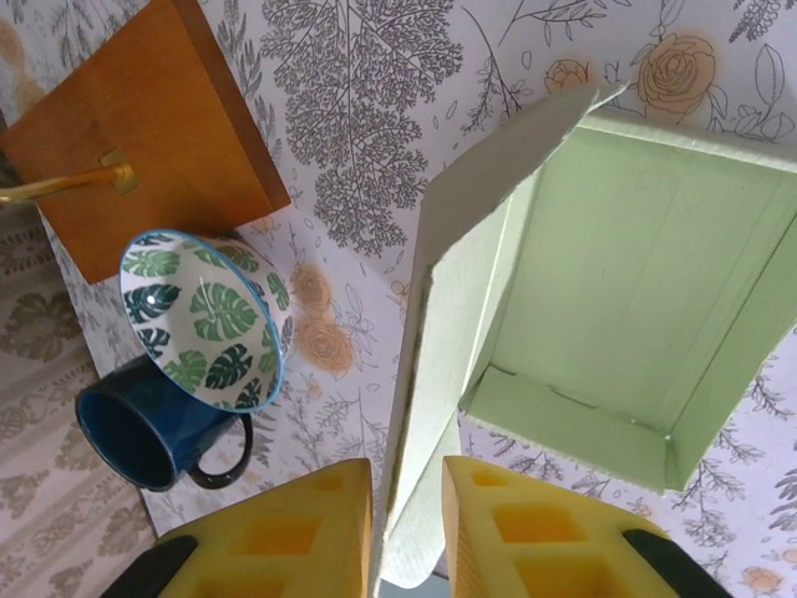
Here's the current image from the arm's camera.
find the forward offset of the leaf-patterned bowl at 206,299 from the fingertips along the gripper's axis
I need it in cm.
23
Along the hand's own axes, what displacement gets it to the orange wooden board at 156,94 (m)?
left by 0.14, up by 0.06, forward by 0.22
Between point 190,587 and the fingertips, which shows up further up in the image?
the fingertips
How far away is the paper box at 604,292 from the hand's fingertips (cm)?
17
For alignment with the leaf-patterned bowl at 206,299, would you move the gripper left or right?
left
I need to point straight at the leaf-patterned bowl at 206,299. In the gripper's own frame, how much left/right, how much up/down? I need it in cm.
left by 13, down by 7
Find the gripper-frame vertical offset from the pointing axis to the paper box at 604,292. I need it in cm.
down by 2
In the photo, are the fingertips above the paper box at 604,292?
no
